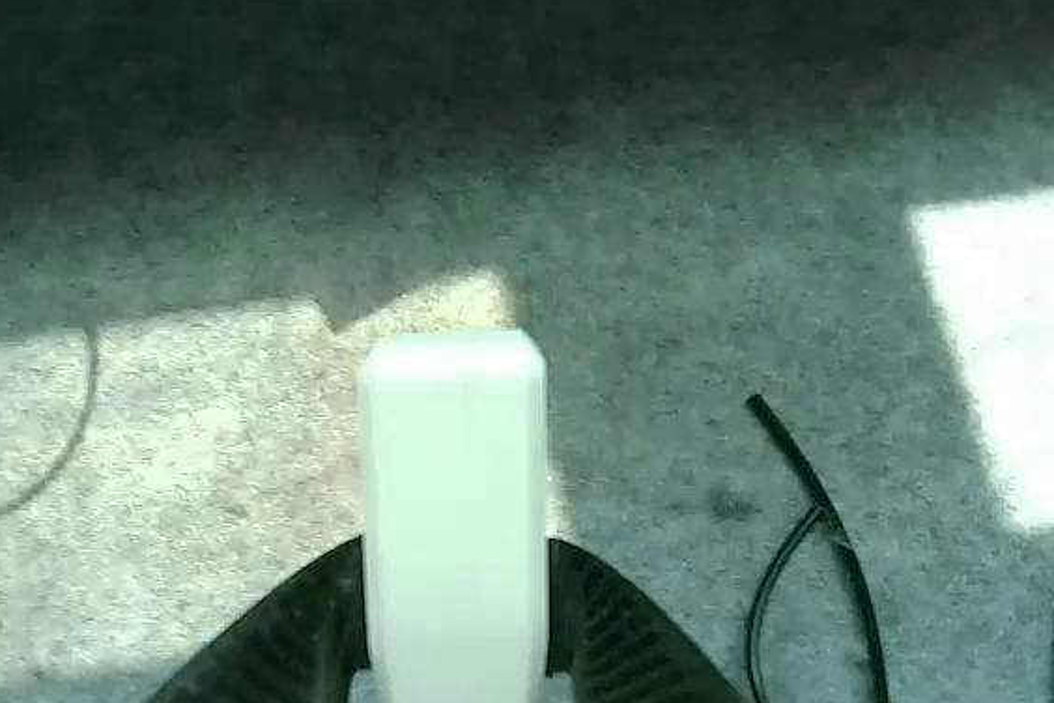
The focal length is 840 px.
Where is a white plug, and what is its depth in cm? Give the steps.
Position in the image: (458, 464)
Edge pixels: (367, 548), (544, 544)
Apparent size = sqrt((544 - 367)**2 + (548 - 544)**2) = 177 px
True size ~ 2.3 cm
Distance = focal length * true size / apparent size = 840 * 2.3 / 177 = 10.9 cm
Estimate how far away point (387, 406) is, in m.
0.107
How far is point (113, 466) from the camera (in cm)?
25.2
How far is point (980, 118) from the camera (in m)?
0.295
